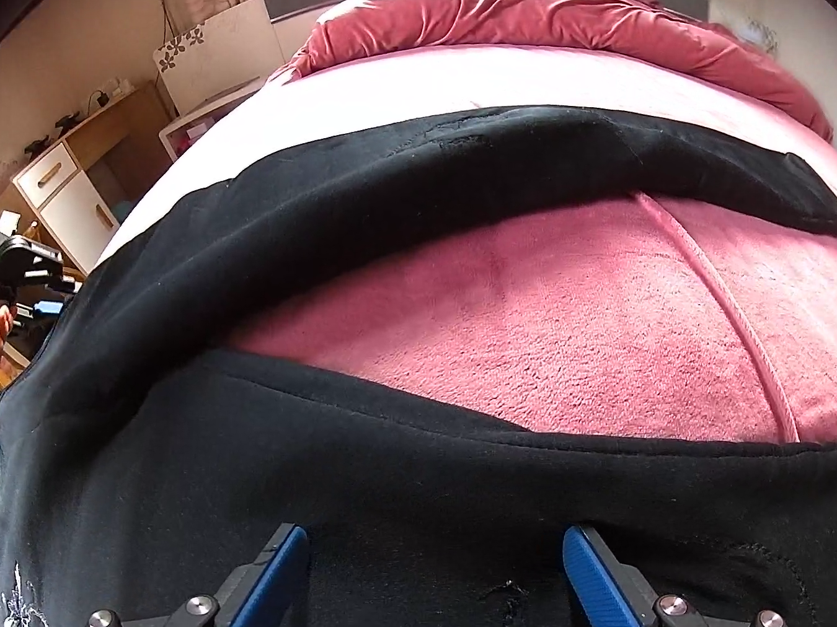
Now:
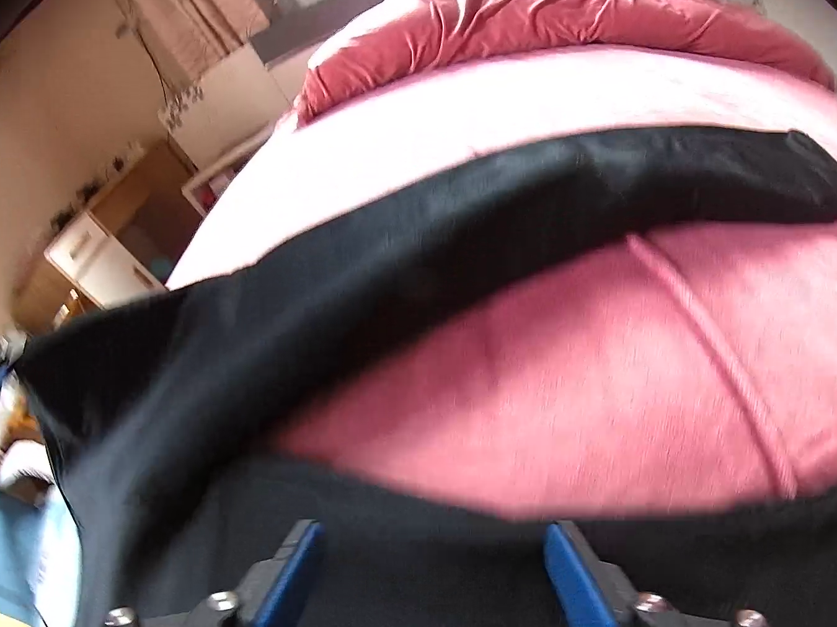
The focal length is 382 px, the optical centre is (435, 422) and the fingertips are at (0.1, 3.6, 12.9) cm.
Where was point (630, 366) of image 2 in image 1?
[644, 299]
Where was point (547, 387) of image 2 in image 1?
[559, 306]
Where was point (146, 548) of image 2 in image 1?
[72, 460]
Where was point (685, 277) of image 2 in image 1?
[692, 237]
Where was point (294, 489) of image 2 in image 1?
[259, 388]
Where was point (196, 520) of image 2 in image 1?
[140, 422]
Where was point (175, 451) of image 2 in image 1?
[120, 349]
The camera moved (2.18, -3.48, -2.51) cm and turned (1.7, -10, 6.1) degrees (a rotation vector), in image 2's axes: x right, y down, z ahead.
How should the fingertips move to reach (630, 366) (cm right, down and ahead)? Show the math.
In image 1: (644, 299)
Lens distortion: too large to triangulate
Depth: about 14.8 cm
Right of the camera: about 8.4 cm
Down from the camera: about -2.4 cm
From the fingertips = (right, down, depth) - fingertips = (8.4, -2.4, 14.8) - (0.1, 3.6, 12.9) = (8.3, -6.0, 1.9) cm
If I closed now, would that point be between the fingertips? no
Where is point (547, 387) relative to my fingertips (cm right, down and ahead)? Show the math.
In image 1: (559, 306)
Lens distortion: too large to triangulate
Depth: about 15.6 cm
Right of the camera = (x - centre x) * depth / focal length = (547 - 435) * 15.6 / 382 = 4.6 cm
Down from the camera = (y - centre y) * depth / focal length = (387 - 422) * 15.6 / 382 = -1.4 cm
From the fingertips = (right, down, depth) - fingertips = (4.6, -1.4, 15.6) - (0.1, 3.6, 12.9) = (4.5, -5.0, 2.7) cm
If I closed now, would that point be between the fingertips? no
